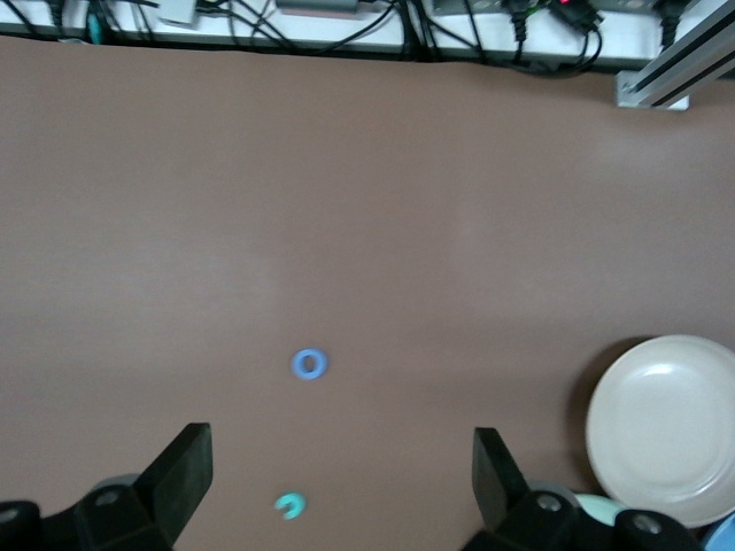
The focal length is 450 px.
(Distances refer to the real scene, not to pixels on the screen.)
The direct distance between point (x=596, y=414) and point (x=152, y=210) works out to 53 centimetres.
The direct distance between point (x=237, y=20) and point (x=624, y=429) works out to 63 centimetres.
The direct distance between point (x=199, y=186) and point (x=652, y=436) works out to 57 centimetres.
